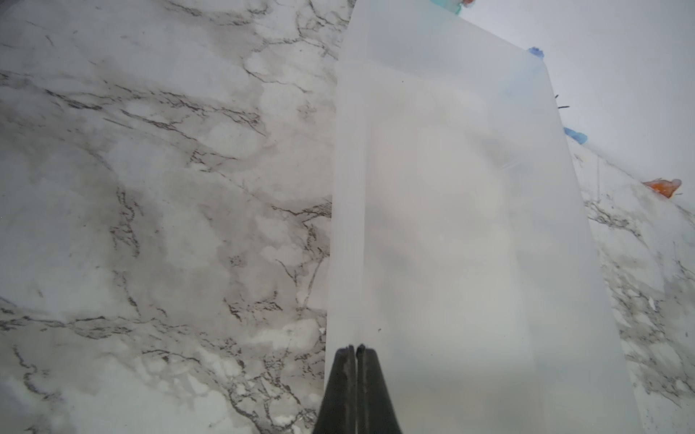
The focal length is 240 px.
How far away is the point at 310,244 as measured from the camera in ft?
0.564

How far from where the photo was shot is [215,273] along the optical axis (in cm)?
15.2

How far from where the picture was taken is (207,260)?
0.152m

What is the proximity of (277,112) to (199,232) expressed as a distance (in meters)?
0.100

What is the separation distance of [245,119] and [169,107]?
1.89 inches

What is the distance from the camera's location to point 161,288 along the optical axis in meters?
0.142

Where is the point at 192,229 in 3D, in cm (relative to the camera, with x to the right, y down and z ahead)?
(-10.0, 0.5, 15.3)

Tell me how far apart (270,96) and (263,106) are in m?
0.010

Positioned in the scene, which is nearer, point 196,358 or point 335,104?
point 196,358

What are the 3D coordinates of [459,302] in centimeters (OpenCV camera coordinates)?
(8.7, 6.1, 19.7)

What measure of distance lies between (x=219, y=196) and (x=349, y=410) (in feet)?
0.475

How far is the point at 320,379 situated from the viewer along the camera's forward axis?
0.155 m

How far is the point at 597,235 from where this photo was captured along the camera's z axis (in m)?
0.259

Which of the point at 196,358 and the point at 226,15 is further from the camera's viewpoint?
the point at 226,15

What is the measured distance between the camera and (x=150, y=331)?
0.136m

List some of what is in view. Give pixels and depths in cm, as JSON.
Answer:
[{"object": "storage box", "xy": [451, 226], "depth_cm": 21.1}]

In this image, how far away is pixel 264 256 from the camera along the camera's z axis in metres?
0.162

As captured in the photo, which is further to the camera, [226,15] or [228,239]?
[226,15]
